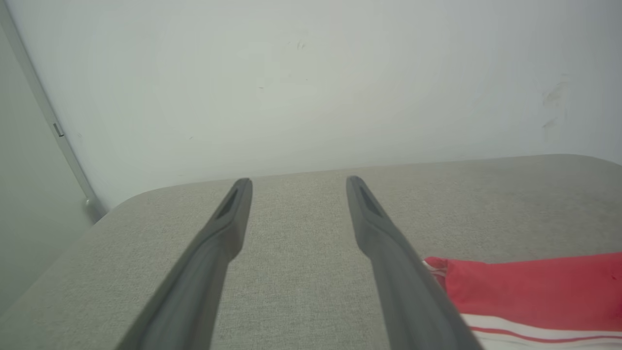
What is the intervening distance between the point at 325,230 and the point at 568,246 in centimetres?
29.6

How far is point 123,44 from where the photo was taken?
52.7cm

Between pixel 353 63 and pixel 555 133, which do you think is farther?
pixel 555 133

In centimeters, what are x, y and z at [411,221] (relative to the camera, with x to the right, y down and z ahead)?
(14.0, 6.4, 33.2)

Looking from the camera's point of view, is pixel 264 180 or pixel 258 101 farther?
pixel 258 101

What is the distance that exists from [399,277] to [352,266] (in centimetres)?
22.5

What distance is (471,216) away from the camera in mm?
333

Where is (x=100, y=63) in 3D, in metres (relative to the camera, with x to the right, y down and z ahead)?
(-0.509, -0.269, 0.542)

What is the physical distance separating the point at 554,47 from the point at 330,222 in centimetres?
79.1

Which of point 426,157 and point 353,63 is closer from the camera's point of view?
point 353,63

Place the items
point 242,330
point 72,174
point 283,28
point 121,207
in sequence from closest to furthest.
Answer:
point 242,330, point 121,207, point 283,28, point 72,174

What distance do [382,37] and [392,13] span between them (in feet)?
0.173

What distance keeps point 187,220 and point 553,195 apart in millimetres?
579

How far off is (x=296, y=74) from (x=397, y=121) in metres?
0.304

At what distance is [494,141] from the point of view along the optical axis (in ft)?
2.308

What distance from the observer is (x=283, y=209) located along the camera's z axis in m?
0.377

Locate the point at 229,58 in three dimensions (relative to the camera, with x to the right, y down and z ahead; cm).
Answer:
(-19.5, -28.1, 55.8)

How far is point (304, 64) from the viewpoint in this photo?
0.574 metres

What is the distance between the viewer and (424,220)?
33.3 cm

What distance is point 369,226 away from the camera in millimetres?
77

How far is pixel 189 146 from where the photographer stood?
652mm

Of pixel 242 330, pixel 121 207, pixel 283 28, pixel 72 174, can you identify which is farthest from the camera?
pixel 72 174

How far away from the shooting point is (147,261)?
0.980 ft
